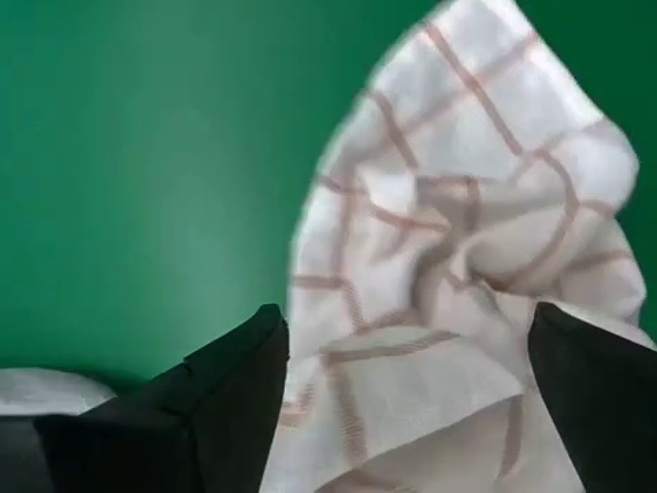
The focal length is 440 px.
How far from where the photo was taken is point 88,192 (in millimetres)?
321

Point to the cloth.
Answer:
(467, 274)

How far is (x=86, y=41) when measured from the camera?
33.8 centimetres

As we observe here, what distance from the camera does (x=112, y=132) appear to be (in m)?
0.33

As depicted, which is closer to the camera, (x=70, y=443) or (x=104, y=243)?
(x=70, y=443)

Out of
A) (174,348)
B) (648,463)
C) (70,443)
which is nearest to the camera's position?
(70,443)

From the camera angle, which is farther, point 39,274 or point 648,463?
point 39,274

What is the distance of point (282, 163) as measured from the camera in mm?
313

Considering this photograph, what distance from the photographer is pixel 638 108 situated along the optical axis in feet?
0.99

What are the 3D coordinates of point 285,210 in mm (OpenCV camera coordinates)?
(-29, -25, 308)

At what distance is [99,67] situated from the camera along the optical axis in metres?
0.33

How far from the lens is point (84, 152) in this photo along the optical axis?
326mm

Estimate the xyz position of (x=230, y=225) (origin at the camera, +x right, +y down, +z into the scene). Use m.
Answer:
(-0.066, -0.014, 0.309)

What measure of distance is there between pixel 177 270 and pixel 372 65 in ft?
0.65

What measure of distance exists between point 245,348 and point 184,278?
9.39 inches

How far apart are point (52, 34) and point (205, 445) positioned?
37.8 centimetres

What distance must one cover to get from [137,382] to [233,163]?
15.9 centimetres

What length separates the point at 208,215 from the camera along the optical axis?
1.021 feet
